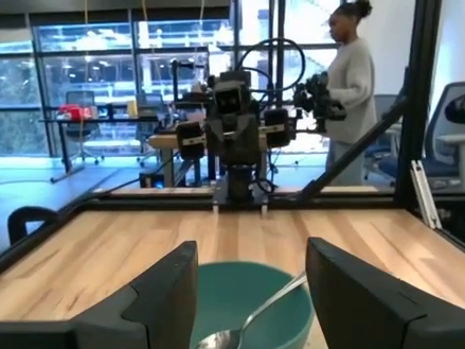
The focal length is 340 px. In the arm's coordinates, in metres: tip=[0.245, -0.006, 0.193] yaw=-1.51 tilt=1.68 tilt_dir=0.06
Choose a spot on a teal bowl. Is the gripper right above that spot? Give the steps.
Teal bowl: pixel (237, 284)
Spot straight below the gripper: below the image
Gap right in the image ≈ 0.010 m
Gap up in the image ≈ 0.241 m
Image right, in the arm's axes = (cos(yaw), sin(yaw)) = (cos(-1.51), sin(-1.51)) = (0.061, -0.998)
Image up, in the arm's axes = (-sin(yaw), cos(yaw)) = (0.998, 0.061)
Move = gap right × image right + gap up × image up = 0.010 × (0.061, -0.998) + 0.241 × (0.998, 0.061) = (0.241, 0.005) m
New position = tip + move = (0.245, -0.006) + (0.241, 0.005) = (0.486, -0.001) m
Length of the move = √(0.241² + 0.005²) = 0.241 m
Lined up (within 0.02 m)? 0.241 ≥ 0.02, so no
